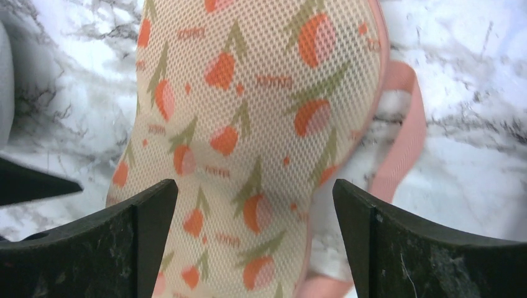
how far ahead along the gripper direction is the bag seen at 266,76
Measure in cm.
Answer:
4.1
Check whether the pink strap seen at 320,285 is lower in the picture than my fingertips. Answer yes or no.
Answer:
yes
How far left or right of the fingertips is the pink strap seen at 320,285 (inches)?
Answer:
right 2.1
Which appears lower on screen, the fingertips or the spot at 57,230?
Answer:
the spot at 57,230
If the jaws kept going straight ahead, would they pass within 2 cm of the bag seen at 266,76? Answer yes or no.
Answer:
no
